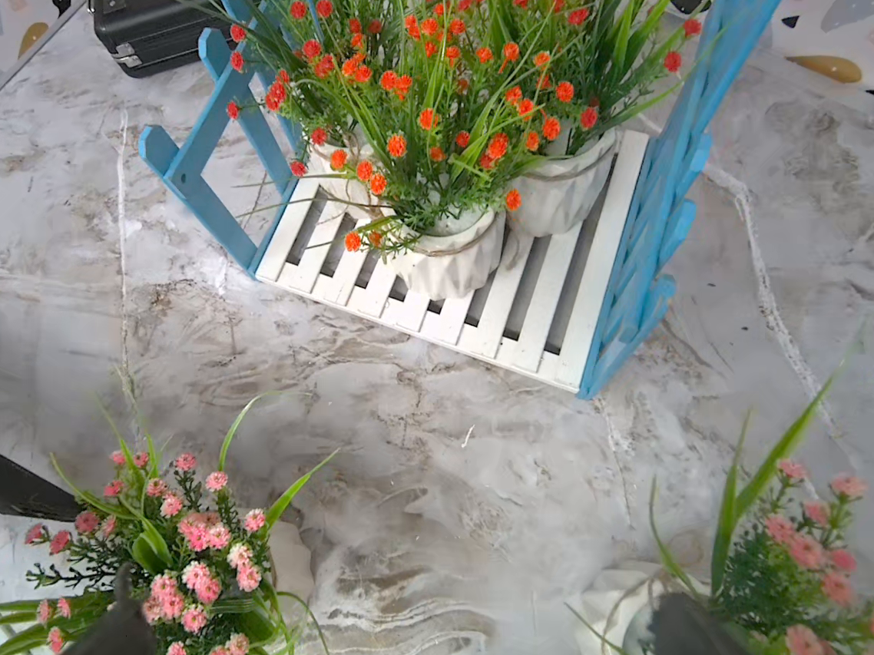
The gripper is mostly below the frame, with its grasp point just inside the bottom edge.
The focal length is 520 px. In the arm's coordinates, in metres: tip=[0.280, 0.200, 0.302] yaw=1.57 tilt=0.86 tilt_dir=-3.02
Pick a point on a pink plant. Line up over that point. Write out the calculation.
Pink plant: at (806, 650)
Where the gripper would land: (463, 575)
Offset right in the image ≈ 0.112 m
Offset up in the image ≈ -0.012 m
Image right, in the arm's axes = (cos(yaw), sin(yaw)) = (cos(1.57), sin(1.57)) = (0.001, 1.000)
Image up, in the arm's axes = (-sin(yaw), cos(yaw)) = (-1.000, 0.001)
Move = offset right * image right + offset up * image up = 0.112 * (0.001, 1.000) + (-0.012) * (-1.000, 0.001) = (0.012, 0.112) m
New position = tip + move = (0.280, 0.200) + (0.012, 0.112) = (0.292, 0.312) m
Distance to move = sqrt(0.012^2 + 0.112^2) = 0.113 m
Lined up to begin with (within 0.02 m)? 0.113 >= 0.02, so no
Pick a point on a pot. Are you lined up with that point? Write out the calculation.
Pot: at (442, 266)
Where the gripper would land: (463, 575)
Offset right in the image ≈ -0.006 m
Offset up in the image ≈ 0.184 m
Image right, in the arm's axes = (cos(yaw), sin(yaw)) = (cos(1.57), sin(1.57)) = (0.001, 1.000)
Image up, in the arm's axes = (-sin(yaw), cos(yaw)) = (-1.000, 0.001)
Move = offset right * image right + offset up * image up = -0.006 * (0.001, 1.000) + 0.184 * (-1.000, 0.001) = (-0.184, -0.006) m
New position = tip + move = (0.280, 0.200) + (-0.184, -0.006) = (0.096, 0.194) m
Distance to move = sqrt((-0.184)^2 + (-0.006)^2) = 0.184 m
Lined up (within 0.02 m)? 0.184 >= 0.02, so no
